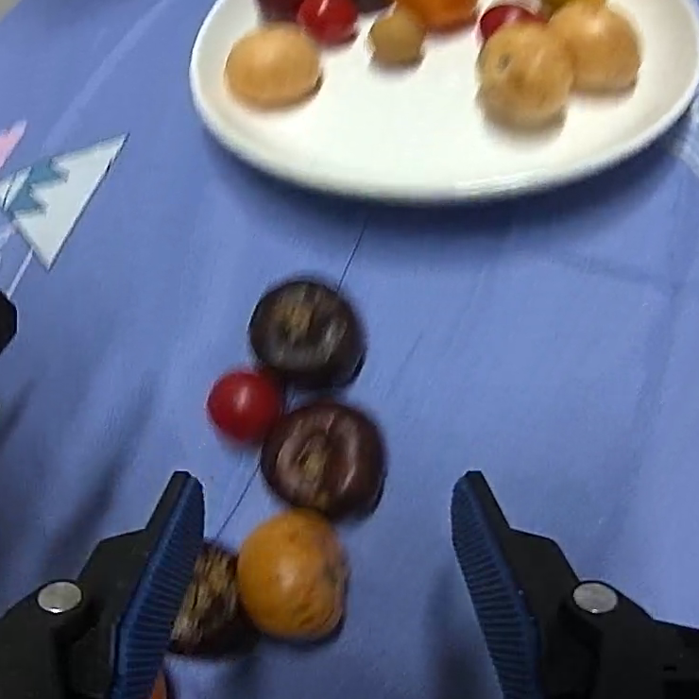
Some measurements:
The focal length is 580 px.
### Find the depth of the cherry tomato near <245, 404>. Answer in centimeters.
19.8 centimeters

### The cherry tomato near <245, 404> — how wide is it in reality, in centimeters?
2.6 centimeters

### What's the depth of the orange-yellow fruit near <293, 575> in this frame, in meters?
0.156 meters

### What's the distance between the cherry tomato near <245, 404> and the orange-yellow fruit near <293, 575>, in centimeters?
6.4 centimeters

